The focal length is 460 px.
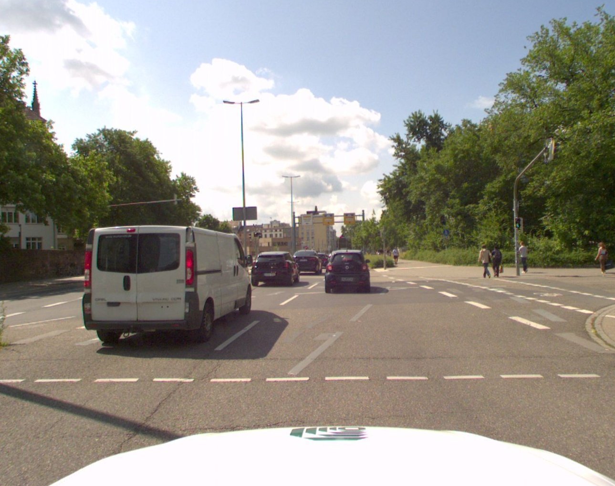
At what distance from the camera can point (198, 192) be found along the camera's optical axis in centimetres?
6845

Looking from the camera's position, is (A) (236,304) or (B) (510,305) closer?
(A) (236,304)

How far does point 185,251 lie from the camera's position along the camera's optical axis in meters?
6.98

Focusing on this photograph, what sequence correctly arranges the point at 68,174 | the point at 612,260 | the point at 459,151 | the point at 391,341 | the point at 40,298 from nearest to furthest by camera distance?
1. the point at 391,341
2. the point at 40,298
3. the point at 612,260
4. the point at 68,174
5. the point at 459,151

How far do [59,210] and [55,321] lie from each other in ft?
64.6

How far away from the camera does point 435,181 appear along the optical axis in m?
40.0

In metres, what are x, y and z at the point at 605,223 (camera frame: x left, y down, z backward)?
(-18.15, -1.17, -27.61)

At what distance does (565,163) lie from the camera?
27.9 metres

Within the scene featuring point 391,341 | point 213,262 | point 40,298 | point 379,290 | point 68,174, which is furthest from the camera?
point 68,174

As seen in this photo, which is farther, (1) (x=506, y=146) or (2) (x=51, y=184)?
(1) (x=506, y=146)

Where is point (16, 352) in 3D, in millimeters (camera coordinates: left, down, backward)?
(4490, 1678, -7284)

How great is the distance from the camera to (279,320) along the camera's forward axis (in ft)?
33.0

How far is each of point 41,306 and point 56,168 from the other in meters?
18.0

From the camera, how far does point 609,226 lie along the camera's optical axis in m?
28.1

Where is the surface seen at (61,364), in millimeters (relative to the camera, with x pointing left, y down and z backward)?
(3319, 1636, -6350)

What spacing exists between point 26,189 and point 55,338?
2053cm

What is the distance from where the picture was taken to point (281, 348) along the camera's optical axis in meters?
7.21

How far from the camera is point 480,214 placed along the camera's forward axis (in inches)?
1402

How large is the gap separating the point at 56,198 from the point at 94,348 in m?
24.4

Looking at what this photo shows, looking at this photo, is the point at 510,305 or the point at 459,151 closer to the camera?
the point at 510,305

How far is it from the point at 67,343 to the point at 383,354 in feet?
17.5

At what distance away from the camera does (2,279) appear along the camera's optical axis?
31421mm

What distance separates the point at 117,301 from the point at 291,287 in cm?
1293
